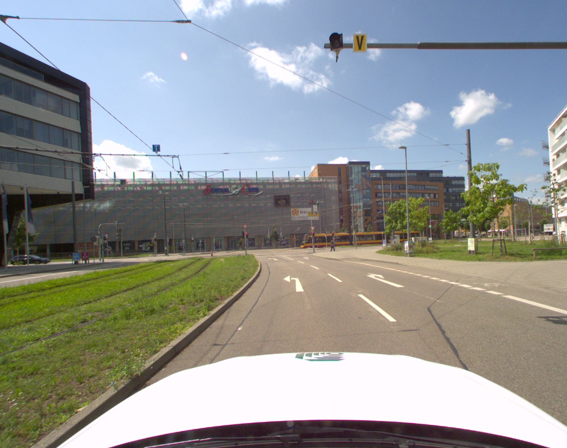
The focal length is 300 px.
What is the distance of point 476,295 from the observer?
723 centimetres

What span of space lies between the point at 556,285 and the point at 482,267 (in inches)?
207

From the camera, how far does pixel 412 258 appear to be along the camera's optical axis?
21019 mm

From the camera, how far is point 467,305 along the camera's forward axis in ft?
20.4

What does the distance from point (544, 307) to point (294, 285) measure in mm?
7286

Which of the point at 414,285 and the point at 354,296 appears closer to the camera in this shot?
the point at 354,296

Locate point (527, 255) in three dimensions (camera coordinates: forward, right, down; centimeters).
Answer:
(1491, 1362, 174)

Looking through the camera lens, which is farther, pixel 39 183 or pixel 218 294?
pixel 39 183

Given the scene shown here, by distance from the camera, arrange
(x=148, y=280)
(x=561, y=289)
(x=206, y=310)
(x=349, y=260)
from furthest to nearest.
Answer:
(x=349, y=260)
(x=148, y=280)
(x=561, y=289)
(x=206, y=310)

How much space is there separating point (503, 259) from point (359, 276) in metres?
9.56

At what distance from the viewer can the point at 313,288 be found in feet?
32.6

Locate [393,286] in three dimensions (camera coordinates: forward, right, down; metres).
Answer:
(9.38, 3.69, 2.07)

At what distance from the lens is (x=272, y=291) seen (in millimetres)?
9464

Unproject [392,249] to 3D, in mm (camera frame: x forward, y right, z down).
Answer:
(31521, 12280, 2788)

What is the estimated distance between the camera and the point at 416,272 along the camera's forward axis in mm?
13217

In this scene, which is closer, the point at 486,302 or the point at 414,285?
the point at 486,302

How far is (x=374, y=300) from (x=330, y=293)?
1618mm

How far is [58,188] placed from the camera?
36.9m

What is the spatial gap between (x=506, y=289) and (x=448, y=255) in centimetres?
1428

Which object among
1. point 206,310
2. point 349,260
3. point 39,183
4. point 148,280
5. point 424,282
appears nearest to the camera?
point 206,310

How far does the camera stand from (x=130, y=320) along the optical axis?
6.31 m

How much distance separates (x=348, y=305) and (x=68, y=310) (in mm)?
6926

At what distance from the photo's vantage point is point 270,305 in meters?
7.37
